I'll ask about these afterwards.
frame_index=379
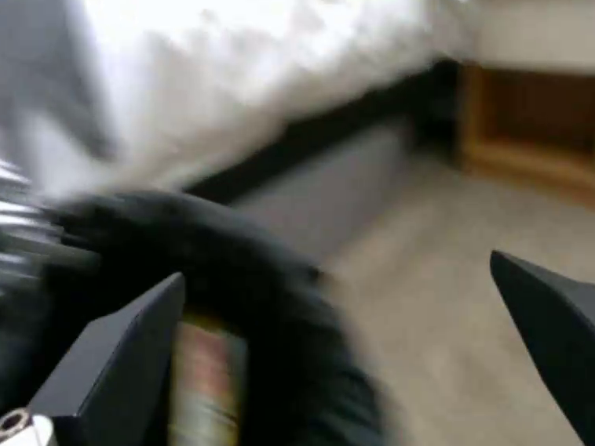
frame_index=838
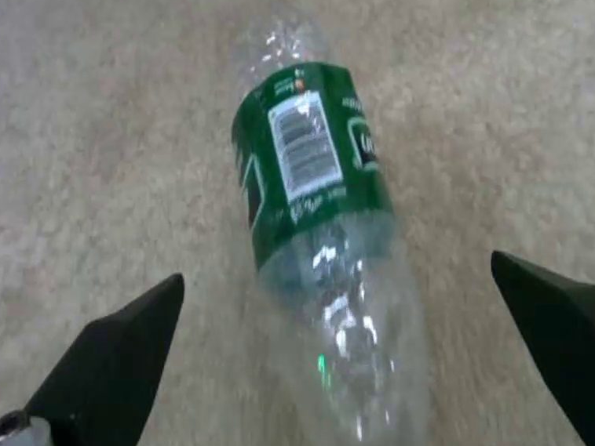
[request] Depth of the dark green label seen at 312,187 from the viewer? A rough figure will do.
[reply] about 14 cm
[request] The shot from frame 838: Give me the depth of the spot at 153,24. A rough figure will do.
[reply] about 26 cm
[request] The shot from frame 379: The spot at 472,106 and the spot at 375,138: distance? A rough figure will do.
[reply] about 35 cm
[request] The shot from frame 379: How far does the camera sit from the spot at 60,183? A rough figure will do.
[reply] about 52 cm
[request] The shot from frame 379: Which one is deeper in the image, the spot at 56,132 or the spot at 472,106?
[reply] the spot at 472,106
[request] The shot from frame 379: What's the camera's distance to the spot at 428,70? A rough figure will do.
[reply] about 130 cm
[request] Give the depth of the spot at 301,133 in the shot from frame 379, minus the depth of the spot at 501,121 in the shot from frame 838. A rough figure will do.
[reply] 74 cm
